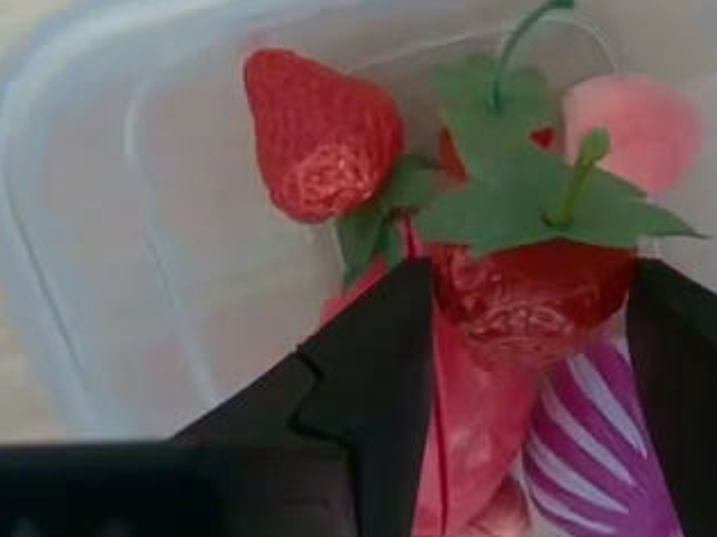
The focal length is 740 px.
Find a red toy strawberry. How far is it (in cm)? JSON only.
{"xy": [534, 229], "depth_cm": 10.5}
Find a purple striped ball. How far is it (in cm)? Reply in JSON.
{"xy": [588, 461], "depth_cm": 15.3}
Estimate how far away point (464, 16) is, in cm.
16.9
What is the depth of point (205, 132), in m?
0.171
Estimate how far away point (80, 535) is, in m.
0.035
